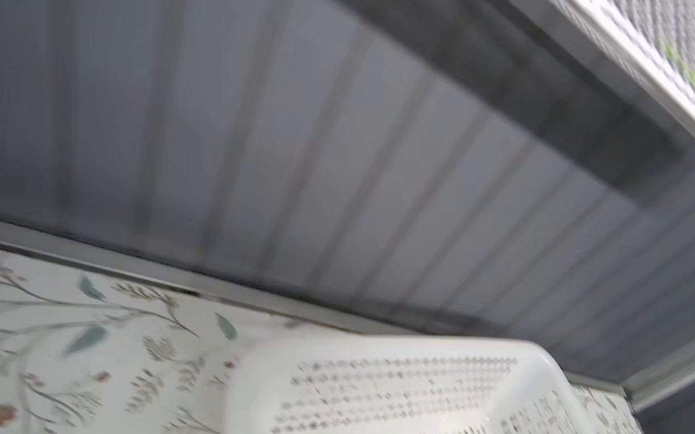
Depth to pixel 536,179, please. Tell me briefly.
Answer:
The depth of pixel 536,179 is 13.8 in.
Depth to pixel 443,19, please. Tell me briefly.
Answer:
The depth of pixel 443,19 is 10.9 in.
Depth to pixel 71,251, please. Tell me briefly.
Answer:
The depth of pixel 71,251 is 15.2 in.
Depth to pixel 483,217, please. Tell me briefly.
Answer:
The depth of pixel 483,217 is 15.0 in.
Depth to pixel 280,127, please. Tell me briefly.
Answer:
The depth of pixel 280,127 is 13.0 in.
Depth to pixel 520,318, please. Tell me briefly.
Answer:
The depth of pixel 520,318 is 19.2 in.
